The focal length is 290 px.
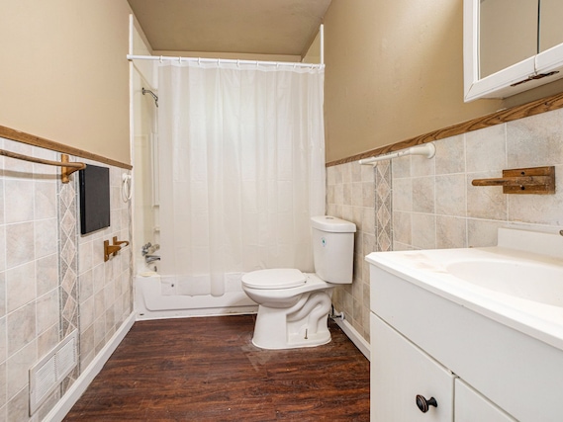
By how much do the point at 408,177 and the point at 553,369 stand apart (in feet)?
3.54

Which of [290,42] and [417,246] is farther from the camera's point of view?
[290,42]

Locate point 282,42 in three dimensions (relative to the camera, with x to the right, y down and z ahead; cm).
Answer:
(0, -160, 276)

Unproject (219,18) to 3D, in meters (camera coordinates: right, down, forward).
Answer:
(-0.51, -1.55, 2.31)

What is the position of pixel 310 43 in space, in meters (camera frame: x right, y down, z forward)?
(0.27, -1.59, 2.76)

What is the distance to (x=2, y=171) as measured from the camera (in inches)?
36.4

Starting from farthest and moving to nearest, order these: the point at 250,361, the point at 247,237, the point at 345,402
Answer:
the point at 247,237 → the point at 250,361 → the point at 345,402

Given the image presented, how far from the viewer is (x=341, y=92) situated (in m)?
2.05

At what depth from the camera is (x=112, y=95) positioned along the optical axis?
180 cm

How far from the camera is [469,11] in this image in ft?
3.04

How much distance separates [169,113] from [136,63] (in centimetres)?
55

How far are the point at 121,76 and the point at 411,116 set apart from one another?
1.87 meters

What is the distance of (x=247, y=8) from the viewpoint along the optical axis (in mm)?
2201

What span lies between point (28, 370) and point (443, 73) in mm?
1937

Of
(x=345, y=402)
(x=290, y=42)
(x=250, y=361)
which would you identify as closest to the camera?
(x=345, y=402)

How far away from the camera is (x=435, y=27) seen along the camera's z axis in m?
1.17

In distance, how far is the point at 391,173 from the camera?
58.7 inches

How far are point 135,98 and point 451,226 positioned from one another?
2.32 meters

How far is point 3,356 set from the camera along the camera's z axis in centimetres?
91

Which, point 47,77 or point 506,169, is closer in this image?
point 506,169

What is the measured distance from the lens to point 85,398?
136 cm

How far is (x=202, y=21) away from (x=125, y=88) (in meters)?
0.88

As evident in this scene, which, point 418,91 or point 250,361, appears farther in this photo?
point 250,361
